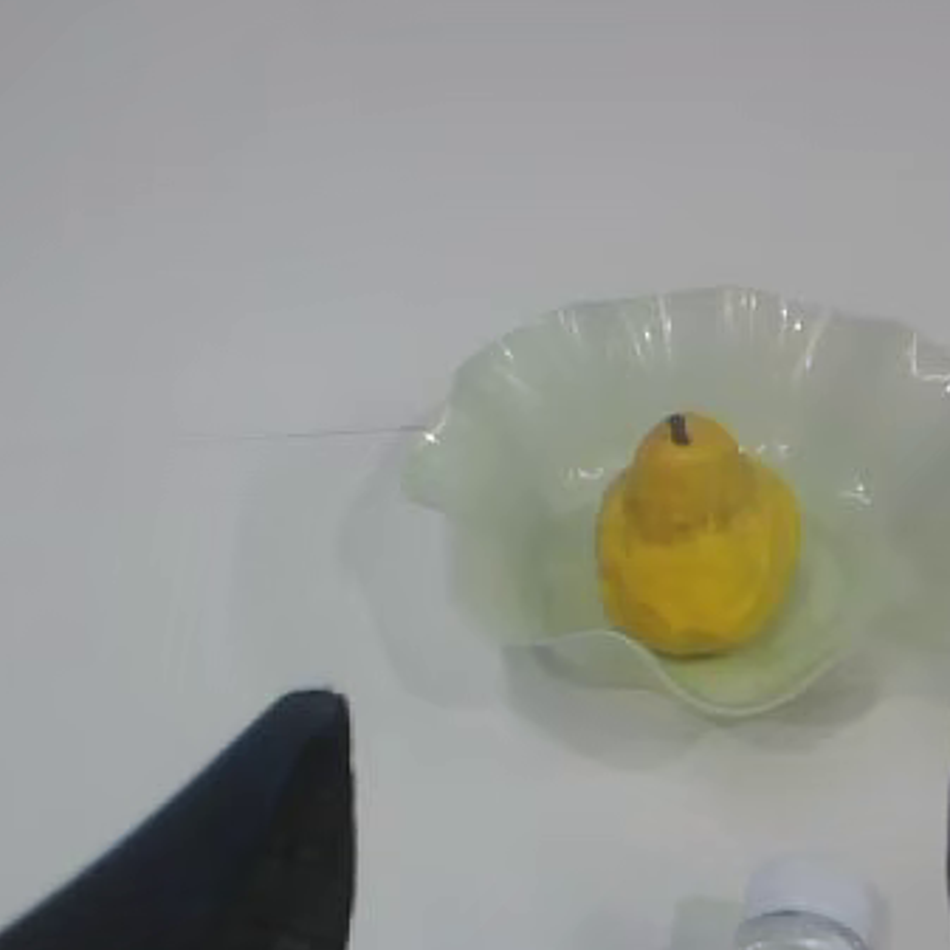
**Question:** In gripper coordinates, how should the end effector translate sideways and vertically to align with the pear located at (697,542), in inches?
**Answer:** right by 0.7 / down by 4.6

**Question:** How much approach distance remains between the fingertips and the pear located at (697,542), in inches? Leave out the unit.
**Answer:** 11.3

